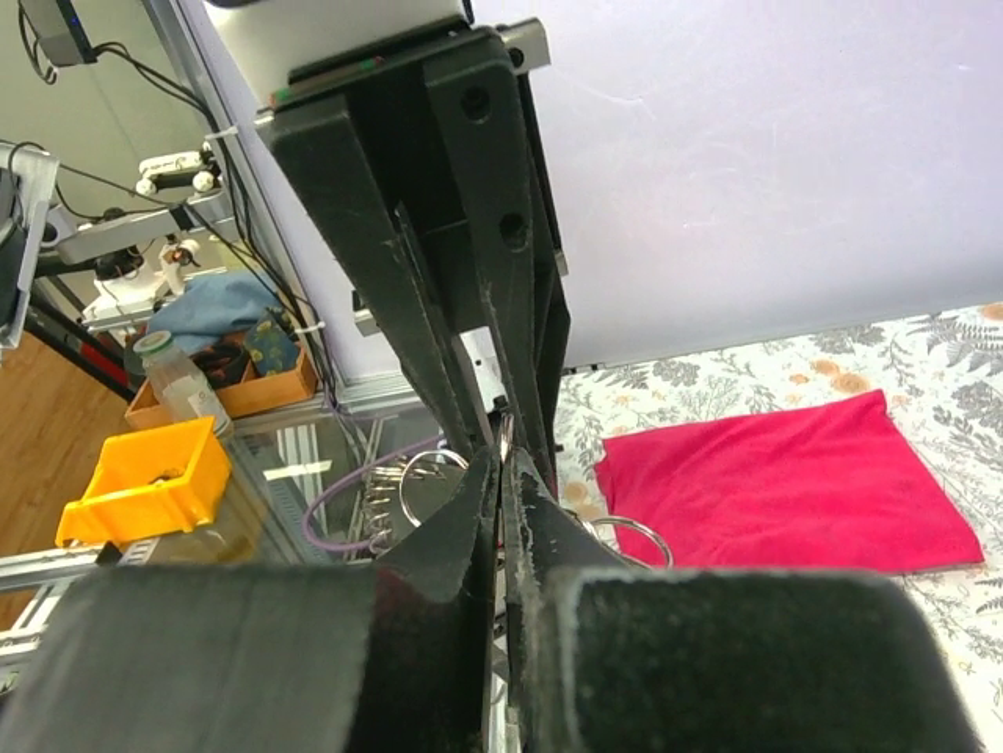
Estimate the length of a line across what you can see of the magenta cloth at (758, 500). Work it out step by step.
Physical size ≈ 27.4 cm
Edges: (633, 519), (931, 476)
Size in pixels = √((931 − 633)² + (519 − 476)²) = 301 px
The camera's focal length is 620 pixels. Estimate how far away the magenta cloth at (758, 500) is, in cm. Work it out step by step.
Distance from the camera = focal length × physical size ÷ size in pixels = 620 × 27.4 ÷ 301 = 56.4 cm
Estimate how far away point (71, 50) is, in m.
0.520
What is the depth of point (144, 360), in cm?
76.2
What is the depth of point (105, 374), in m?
1.583
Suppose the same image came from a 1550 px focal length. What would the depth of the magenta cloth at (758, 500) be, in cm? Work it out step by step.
Distance from the camera = focal length × physical size ÷ size in pixels = 1550 × 27.4 ÷ 301 = 141.1 cm
